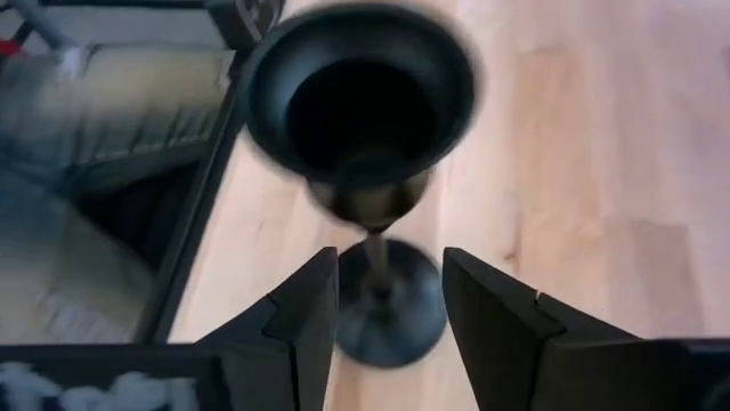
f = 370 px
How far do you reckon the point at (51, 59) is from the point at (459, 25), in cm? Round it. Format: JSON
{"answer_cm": 56}
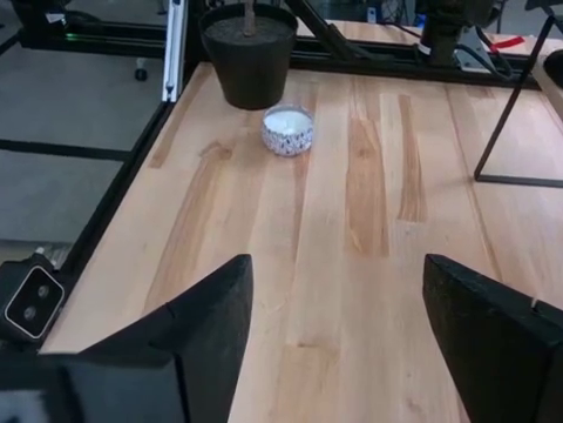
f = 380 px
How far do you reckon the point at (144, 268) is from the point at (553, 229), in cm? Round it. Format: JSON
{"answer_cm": 40}
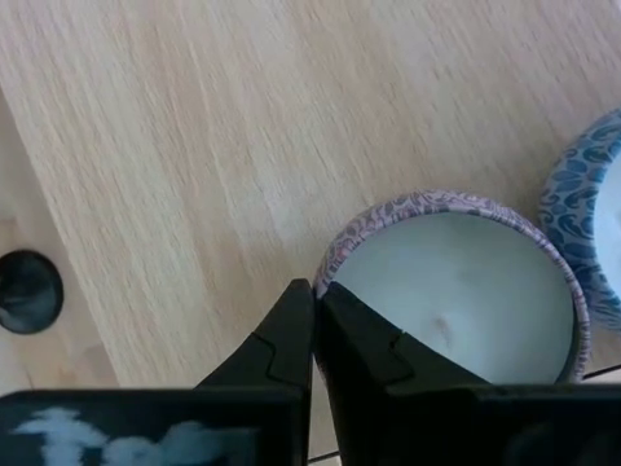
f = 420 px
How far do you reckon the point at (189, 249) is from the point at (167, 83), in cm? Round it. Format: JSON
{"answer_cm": 6}
